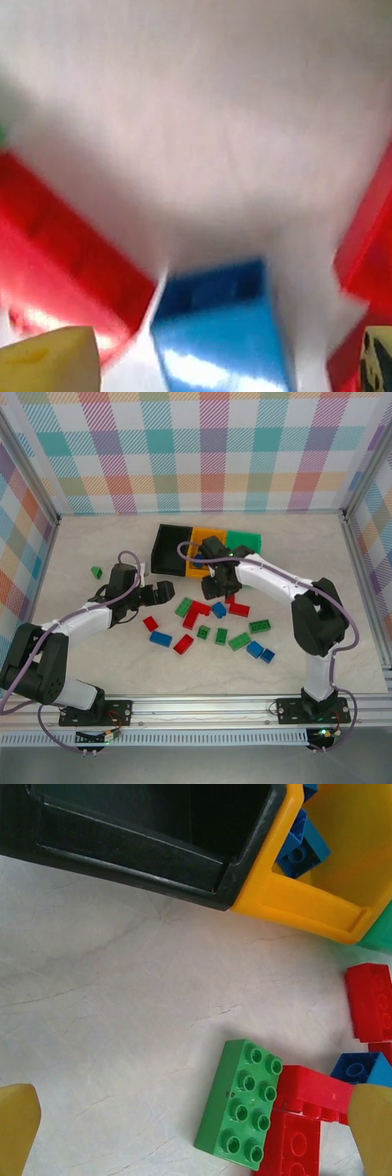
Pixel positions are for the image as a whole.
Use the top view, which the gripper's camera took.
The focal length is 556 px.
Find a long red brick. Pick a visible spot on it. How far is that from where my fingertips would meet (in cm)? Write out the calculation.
Where the fingertips would meet: pixel (229, 355), depth ≈ 9.3 cm
Long red brick: pixel (37, 247), depth ≈ 14.0 cm
Forward = object depth - fingertip depth = 14.0 - 9.3 = 4.7 cm
Right of the fingertips ≈ -4.8 cm
Down from the fingertips ≈ -1.0 cm
Distance = sqrt(forward^2 + right^2 + down^2) = sqrt(4.7^2 + (-4.8)^2 + (-1.0)^2) = 6.8 cm
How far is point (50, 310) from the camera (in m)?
0.142
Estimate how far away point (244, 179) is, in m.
0.166
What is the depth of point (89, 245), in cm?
16.1
